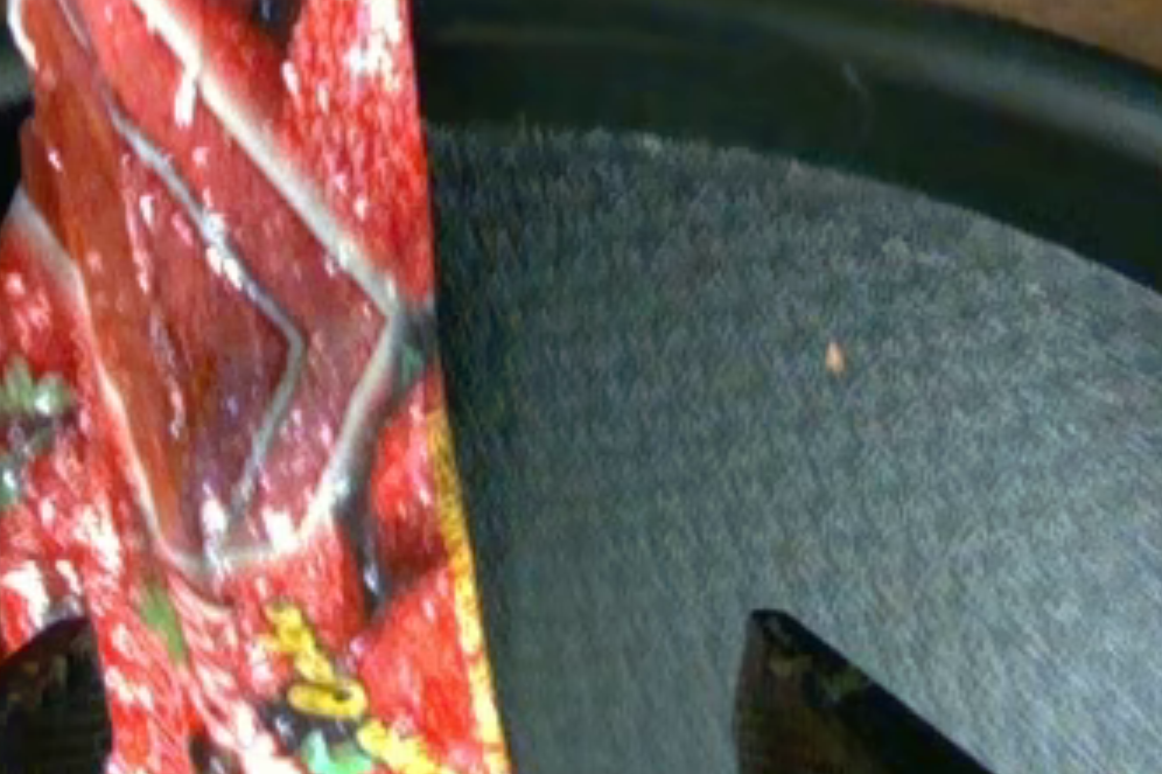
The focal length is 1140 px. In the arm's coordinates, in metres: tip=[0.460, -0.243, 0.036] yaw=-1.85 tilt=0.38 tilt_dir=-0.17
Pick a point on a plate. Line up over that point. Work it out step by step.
Plate: pixel (967, 358)
Where the gripper would land: (424, 627)
Gap right in the image: about 0.060 m
Gap up in the image: about 0.021 m
Image right, in the arm's axes = (cos(yaw), sin(yaw)) = (cos(-1.85), sin(-1.85)) = (-0.276, -0.961)
Image up, in the arm's axes = (-sin(yaw), cos(yaw)) = (0.961, -0.276)
Move = gap right * image right + gap up * image up = 0.060 * (-0.276, -0.961) + 0.021 * (0.961, -0.276) = (0.004, -0.063) m
Goal = tip + move = (0.460, -0.243) + (0.004, -0.063) = (0.464, -0.306) m
Distance to move = sqrt(0.004^2 + (-0.063)^2) = 0.063 m
Already lined up (within 0.02 m)? 0.063 >= 0.02, so no
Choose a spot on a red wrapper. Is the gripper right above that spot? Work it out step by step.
Red wrapper: pixel (229, 513)
Where the gripper would land: (424, 627)
Gap right in the image: about -0.017 m
Gap up in the image: about 0.012 m
Image right, in the arm's axes = (cos(yaw), sin(yaw)) = (cos(-1.85), sin(-1.85)) = (-0.276, -0.961)
Image up, in the arm's axes = (-sin(yaw), cos(yaw)) = (0.961, -0.276)
Move = gap right * image right + gap up * image up = -0.017 * (-0.276, -0.961) + 0.012 * (0.961, -0.276) = (0.016, 0.013) m
Goal = tip + move = (0.460, -0.243) + (0.016, 0.013) = (0.476, -0.230) m
Distance to move = sqrt(0.016^2 + 0.013^2) = 0.021 m
Lined up (within 0.02 m)? 0.021 >= 0.02, so no
